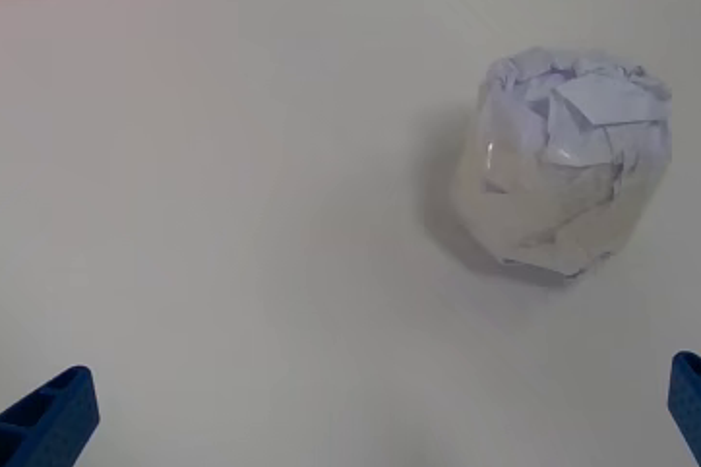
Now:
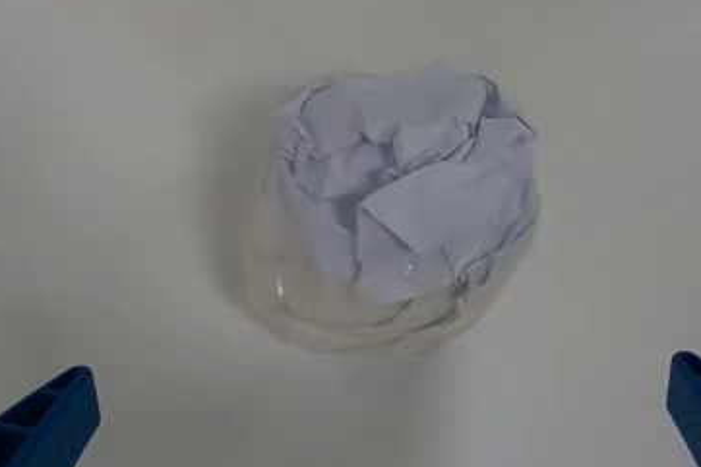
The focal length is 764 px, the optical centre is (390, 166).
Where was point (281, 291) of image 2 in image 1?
[489, 167]
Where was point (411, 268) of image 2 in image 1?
[584, 143]
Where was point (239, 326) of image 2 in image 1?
[437, 253]
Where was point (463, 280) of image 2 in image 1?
[620, 161]
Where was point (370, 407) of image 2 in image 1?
[536, 325]
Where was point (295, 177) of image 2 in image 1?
[505, 91]
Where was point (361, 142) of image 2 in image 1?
[551, 71]
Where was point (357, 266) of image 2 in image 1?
[546, 138]
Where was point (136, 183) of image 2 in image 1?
[371, 153]
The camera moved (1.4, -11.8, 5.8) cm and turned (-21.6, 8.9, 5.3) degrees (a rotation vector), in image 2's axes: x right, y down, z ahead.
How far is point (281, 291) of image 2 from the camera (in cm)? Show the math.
Same point in image 1: (489, 167)
Lens distortion: small
Without the rotation = (489, 167) rotated by (21.6, -8.9, -5.3) degrees = (357, -139)
Disparity in y = -139 - 291 = -430 px
Pixels from centre = -139 - 166 = -305 px
Depth = (focal length * move down - pixels from centre * move ahead) / disparity = (764 * (-11.8) - (-305) * 5.8) / (-430) = (-9015.2 - (-1769)) / (-430) = -7246.2 / (-430) = 16.9 cm
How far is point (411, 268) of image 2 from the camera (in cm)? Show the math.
Same point in image 1: (584, 143)
Lens distortion: small
Without the rotation = (584, 143) rotated by (21.6, -8.9, -5.3) degrees = (455, -173)
Disparity in y = -173 - 268 = -441 px
Pixels from centre = -173 - 166 = -339 px
Depth = (focal length * move down - pixels from centre * move ahead) / disparity = (764 * (-11.8) - (-339) * 5.8) / (-441) = (-9015.2 - (-1966.2)) / (-441) = -7049 / (-441) = 16.0 cm
